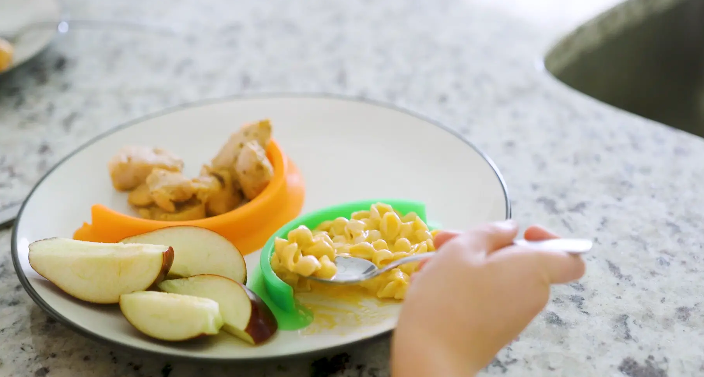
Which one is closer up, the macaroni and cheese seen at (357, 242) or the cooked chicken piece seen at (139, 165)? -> Going with the macaroni and cheese.
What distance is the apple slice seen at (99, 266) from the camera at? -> Close to 45 centimeters.
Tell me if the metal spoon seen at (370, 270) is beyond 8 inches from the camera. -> Yes.
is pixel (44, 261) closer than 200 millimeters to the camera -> No.
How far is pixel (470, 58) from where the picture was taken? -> 74 centimeters, roughly.
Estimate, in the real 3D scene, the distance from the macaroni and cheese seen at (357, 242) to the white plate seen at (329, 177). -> 12 centimeters or so.
